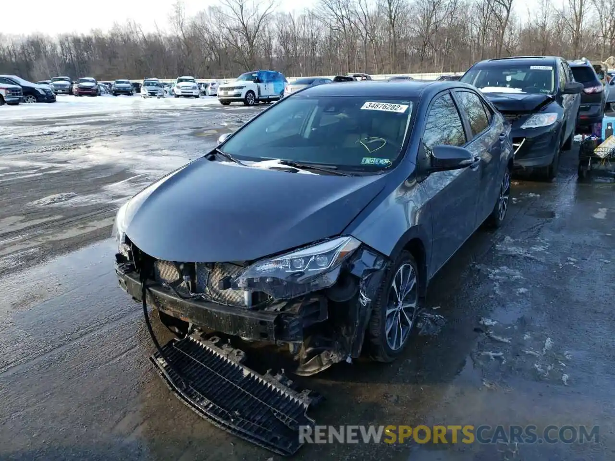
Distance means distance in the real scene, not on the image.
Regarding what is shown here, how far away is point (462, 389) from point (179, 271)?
187 centimetres

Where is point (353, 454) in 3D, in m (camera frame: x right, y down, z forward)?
(0.24, 1.16, 2.51)

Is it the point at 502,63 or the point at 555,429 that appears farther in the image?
the point at 502,63

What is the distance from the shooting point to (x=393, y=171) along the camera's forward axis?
128 inches

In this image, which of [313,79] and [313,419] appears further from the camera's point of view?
[313,79]

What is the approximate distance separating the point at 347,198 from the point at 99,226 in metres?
4.18

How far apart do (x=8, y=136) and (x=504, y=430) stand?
16.5m

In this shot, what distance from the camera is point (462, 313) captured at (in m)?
3.86

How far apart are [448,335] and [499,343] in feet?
1.15

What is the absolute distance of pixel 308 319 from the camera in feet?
8.47

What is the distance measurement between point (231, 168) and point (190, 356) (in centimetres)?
139

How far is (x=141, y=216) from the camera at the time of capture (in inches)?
123

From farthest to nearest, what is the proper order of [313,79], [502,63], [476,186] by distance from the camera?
[313,79] > [502,63] > [476,186]

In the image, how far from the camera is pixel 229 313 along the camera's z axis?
261 centimetres

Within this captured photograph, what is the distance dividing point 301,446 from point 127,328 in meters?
1.81

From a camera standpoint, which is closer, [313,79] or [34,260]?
[34,260]

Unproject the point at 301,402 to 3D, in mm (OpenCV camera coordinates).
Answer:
(-36, 965, 2719)

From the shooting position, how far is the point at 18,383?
307 centimetres

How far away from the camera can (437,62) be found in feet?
196

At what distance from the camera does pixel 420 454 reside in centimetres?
249

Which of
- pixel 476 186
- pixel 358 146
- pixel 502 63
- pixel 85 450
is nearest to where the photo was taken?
pixel 85 450

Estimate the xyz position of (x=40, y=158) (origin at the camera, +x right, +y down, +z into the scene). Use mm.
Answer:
(-6106, -1651, 11047)

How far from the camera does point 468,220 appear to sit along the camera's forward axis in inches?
173
